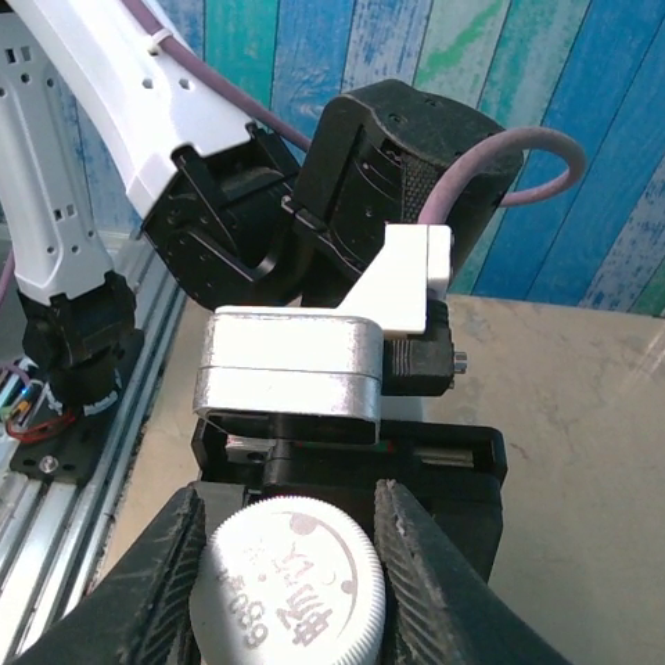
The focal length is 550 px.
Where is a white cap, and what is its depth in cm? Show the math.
Pixel: (290, 579)
Opposite edges: (196, 580), (383, 580)
Size in the image = 383 - 196 = 187 px
Real size: about 2.8 cm
Depth = focal length * real size / size in the image = 550 * 2.8 / 187 = 8.2 cm
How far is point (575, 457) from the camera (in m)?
0.542
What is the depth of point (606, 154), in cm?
66.5
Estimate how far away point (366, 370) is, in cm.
11.5
